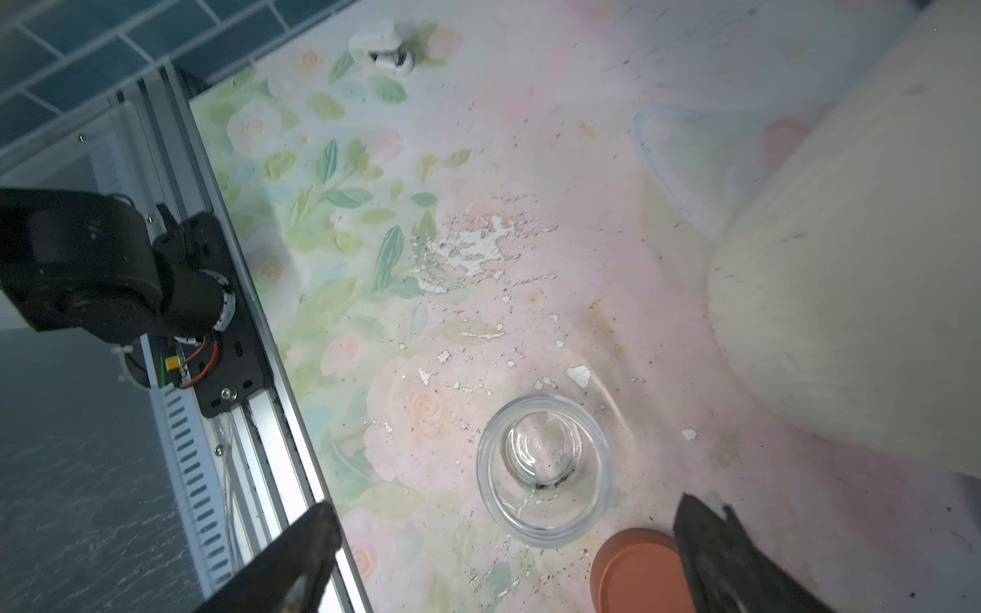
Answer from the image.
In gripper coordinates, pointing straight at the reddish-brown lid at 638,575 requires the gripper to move down.
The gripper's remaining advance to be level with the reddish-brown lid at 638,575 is 3.5 inches.
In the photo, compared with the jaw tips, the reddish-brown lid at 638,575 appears lower.
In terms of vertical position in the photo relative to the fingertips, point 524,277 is further up.
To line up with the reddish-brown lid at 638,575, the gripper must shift right.
